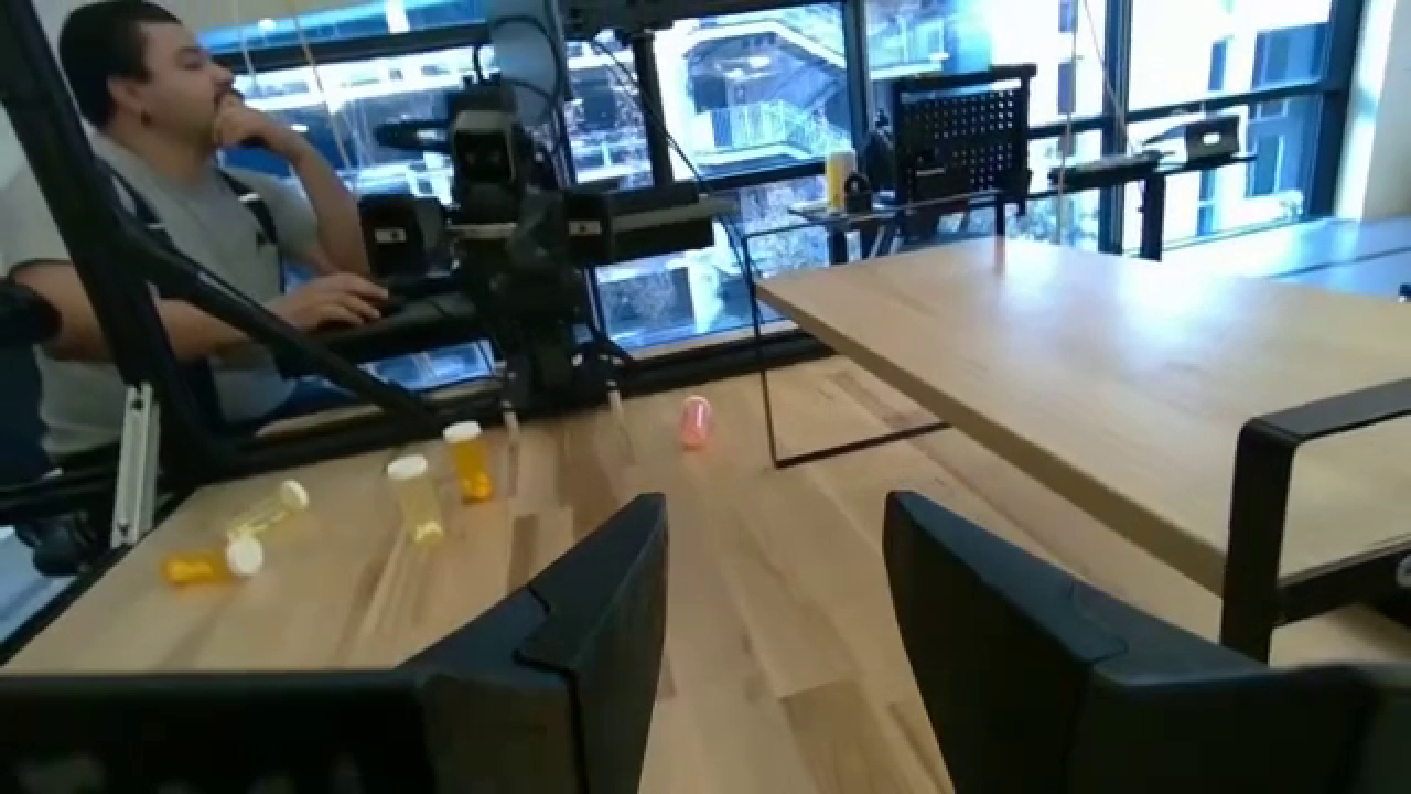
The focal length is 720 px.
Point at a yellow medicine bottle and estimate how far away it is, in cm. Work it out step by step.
Location: (464, 437)
Opposite edges: (461, 425), (476, 499)
Span in the image = sqrt((476 - 461)^2 + (499 - 425)^2) = 76 px
Actual span: about 6.1 cm
Depth = focal length * actual span / span in the image = 720 * 6.1 / 76 = 57.8 cm
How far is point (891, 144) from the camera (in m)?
2.305
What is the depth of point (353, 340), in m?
0.944
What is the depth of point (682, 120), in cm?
340.1
